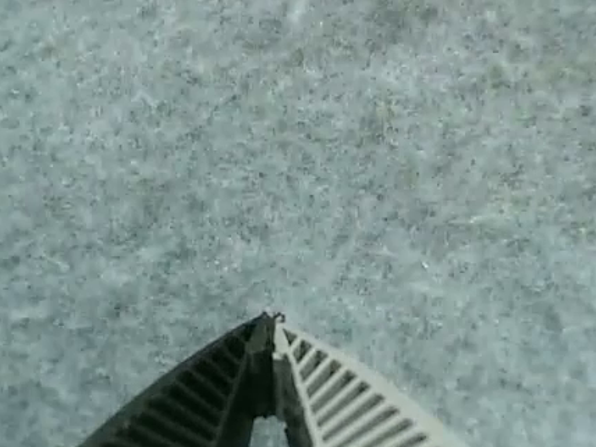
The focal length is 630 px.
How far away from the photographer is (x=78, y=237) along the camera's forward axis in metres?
0.14

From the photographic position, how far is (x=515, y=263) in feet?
0.44

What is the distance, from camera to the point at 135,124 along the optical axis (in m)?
0.14

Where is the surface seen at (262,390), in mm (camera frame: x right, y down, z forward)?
(-7, 32, 119)

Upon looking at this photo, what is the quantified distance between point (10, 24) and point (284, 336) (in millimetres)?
99

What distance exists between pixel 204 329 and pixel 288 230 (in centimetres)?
2.9

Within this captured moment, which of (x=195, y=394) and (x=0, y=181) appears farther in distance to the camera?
(x=0, y=181)

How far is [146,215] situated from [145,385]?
0.04 m

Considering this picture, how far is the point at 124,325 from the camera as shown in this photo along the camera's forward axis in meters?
0.14

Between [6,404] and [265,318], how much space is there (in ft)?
0.20

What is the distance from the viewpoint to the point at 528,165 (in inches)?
5.44

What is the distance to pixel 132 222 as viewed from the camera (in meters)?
0.14

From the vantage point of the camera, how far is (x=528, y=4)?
0.14 m

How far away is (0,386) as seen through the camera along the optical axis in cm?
13.8

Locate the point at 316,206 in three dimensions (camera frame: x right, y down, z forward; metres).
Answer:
(0.004, -0.004, 0.140)

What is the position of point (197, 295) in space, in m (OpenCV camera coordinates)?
(-0.022, 0.016, 0.139)

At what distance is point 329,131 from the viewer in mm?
142

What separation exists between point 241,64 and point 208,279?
50 mm

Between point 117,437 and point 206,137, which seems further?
point 206,137

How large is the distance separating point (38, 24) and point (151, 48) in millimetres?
28
